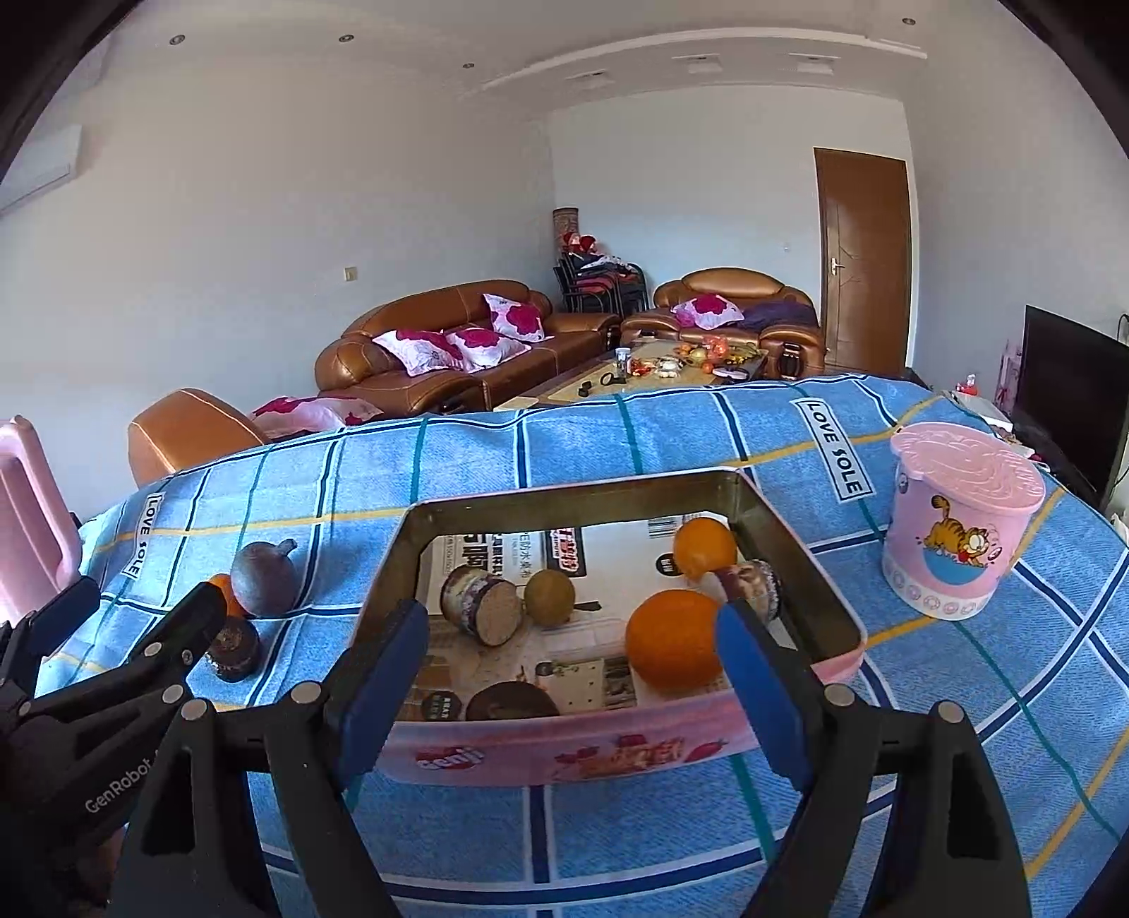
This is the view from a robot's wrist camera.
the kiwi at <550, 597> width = 2.6 cm
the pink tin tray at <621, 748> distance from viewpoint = 12.6 cm
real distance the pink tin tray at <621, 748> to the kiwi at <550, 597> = 9.1 cm
